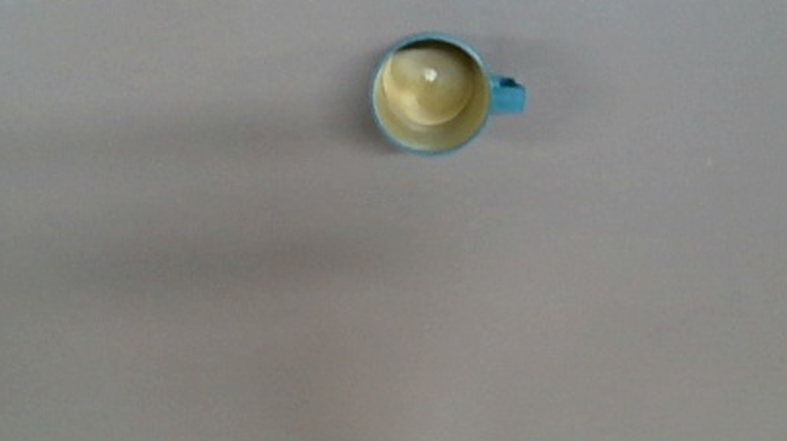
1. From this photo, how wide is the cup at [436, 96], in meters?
around 0.093m
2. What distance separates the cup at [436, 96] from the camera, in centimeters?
around 59.3cm
